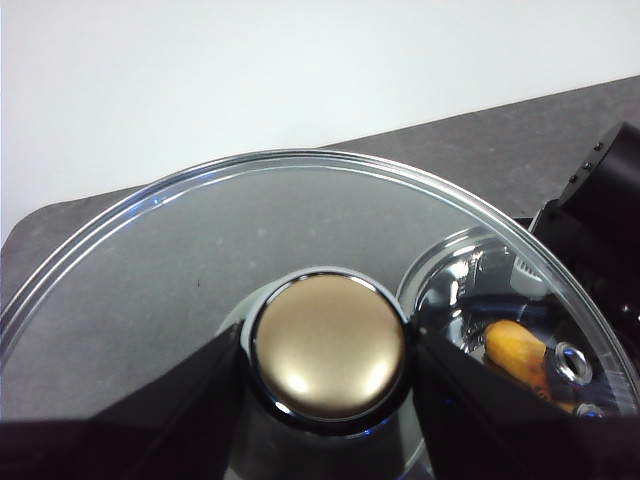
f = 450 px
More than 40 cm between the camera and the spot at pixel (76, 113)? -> Yes
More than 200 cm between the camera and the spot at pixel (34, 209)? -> No
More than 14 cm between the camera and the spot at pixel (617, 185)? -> Yes
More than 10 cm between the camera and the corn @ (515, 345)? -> Yes
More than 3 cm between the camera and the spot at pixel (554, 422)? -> Yes
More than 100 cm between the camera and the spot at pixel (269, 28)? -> No
